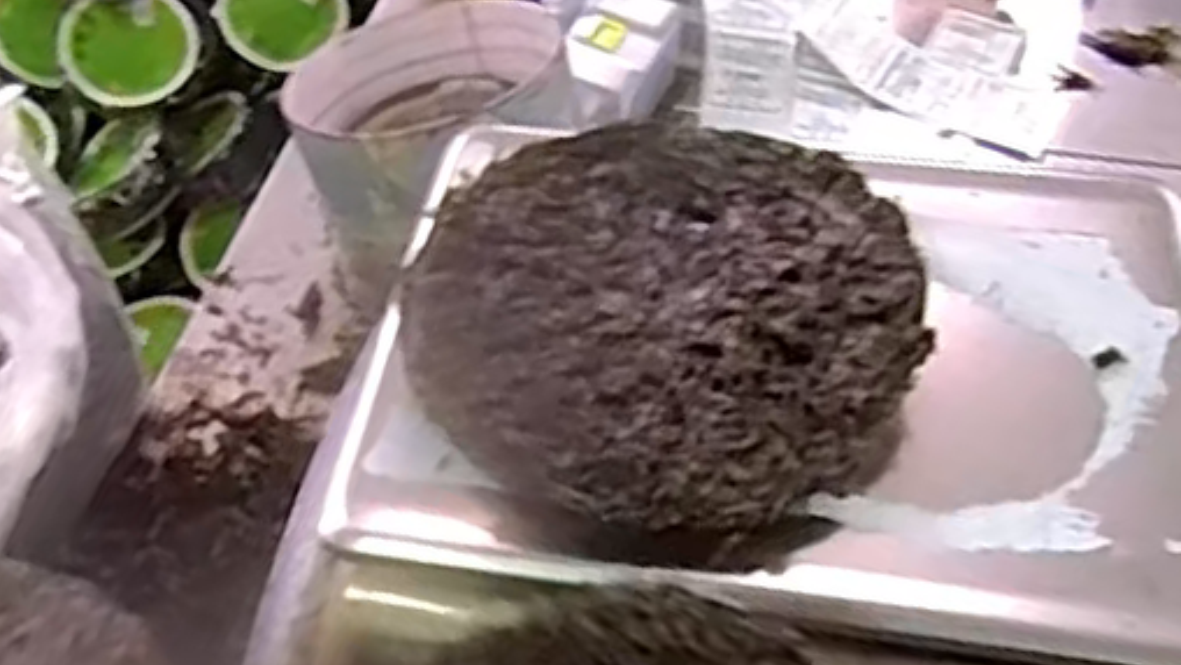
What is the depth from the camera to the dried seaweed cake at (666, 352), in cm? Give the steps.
Edges: (402, 332), (934, 332)
Actual size across the view ≈ 21.1 cm
Size in the image = 934 - 402 = 532 px
Focal length ≈ 1390 px
Distance from the camera = focal length × actual size / size in the image = 1390 × 21.1 / 532 = 55.1 cm
